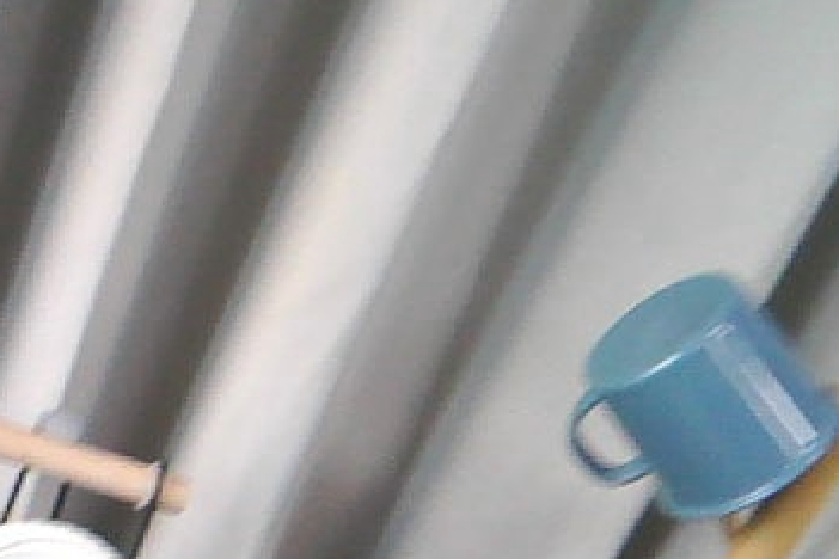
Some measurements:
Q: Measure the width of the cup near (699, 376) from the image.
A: 9.5 centimeters
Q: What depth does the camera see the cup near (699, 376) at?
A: 43.2 centimeters
